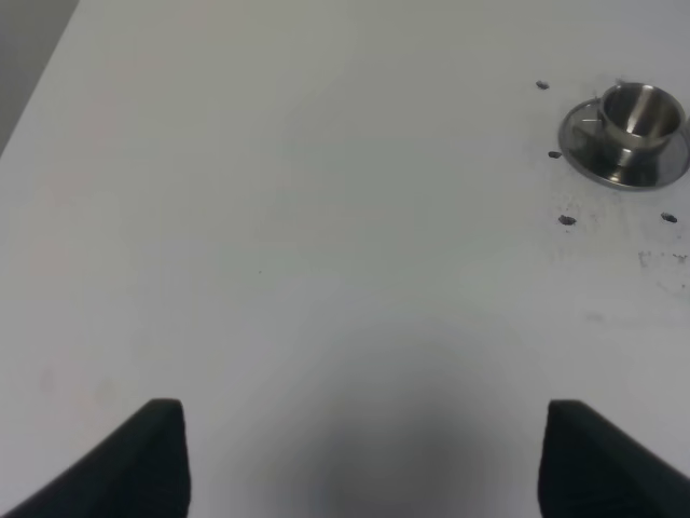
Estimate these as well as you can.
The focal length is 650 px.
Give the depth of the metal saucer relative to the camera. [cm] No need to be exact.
The camera is 49 centimetres from the metal saucer.
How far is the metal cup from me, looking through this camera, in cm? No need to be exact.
It's roughly 48 centimetres from the lens.
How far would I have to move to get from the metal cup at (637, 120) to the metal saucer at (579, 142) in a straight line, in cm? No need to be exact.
Roughly 4 centimetres in a straight line.
